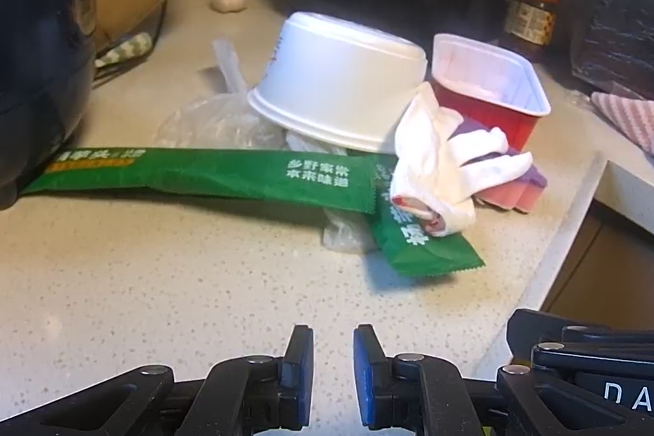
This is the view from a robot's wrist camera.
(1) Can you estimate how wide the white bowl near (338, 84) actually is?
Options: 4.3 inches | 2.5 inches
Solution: 4.3 inches
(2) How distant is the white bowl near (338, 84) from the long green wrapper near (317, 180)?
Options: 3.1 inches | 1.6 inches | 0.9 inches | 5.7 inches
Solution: 3.1 inches
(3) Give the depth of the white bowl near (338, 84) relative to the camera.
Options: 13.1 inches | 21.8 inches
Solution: 13.1 inches
